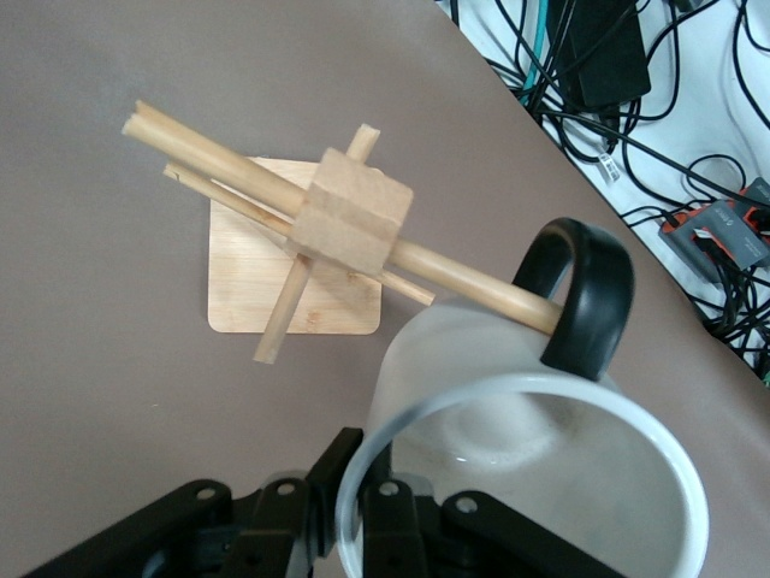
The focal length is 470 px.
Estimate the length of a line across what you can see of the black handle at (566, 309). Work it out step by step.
Physical size ≈ 3.8 cm
Endpoints: (548, 365), (594, 226)
Size in pixels = √((594 - 548)² + (365 - 226)²) = 146 px
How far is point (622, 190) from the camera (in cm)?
53.1
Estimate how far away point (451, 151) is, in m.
0.476
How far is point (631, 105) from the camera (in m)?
0.520
